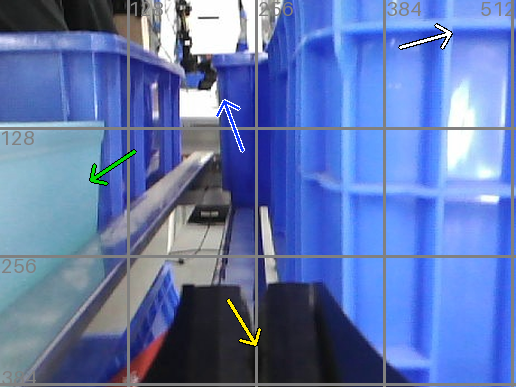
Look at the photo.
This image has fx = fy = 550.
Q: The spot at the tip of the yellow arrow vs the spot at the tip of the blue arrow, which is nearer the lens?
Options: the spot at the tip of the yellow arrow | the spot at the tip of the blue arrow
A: the spot at the tip of the yellow arrow
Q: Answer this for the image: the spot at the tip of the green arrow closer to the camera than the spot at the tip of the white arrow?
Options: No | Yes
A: No
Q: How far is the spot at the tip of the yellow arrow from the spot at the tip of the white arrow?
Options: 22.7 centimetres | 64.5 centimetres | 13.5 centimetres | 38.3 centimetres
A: 13.5 centimetres
